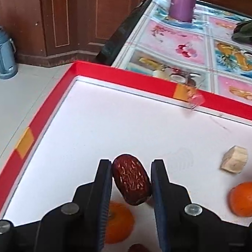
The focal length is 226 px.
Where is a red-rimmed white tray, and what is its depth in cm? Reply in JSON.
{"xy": [43, 122], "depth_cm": 20.9}
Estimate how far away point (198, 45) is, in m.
0.42
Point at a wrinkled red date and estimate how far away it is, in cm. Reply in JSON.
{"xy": [130, 178], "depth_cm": 11.1}
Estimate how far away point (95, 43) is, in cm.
155.2
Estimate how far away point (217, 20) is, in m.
0.55
